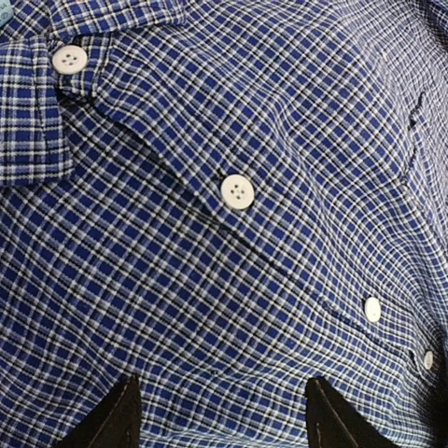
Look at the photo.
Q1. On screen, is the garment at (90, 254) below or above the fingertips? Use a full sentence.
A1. In the image, the garment at (90, 254) is above the fingertips.

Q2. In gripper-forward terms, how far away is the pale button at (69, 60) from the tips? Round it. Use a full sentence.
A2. Projected onto the approach axis, the distance from the fingertips to the pale button at (69, 60) comes to 3 centimetres.

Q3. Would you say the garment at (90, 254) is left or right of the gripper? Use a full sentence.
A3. For alignment with the garment at (90, 254), the direction of travel is left.

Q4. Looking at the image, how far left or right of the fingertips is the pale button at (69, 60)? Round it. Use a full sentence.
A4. Centering the tool tip on the pale button at (69, 60) calls for a sideways translation of 5 centimetres left.

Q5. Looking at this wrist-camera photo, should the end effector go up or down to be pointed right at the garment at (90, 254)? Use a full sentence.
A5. Per the wrist feed, pointing the jaws at the garment at (90, 254) needs a move up.

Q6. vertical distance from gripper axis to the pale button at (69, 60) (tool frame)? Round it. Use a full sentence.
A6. In the wrist view, the vertical jog that puts the tool tip in line with the pale button at (69, 60) is 10 centimetres up.

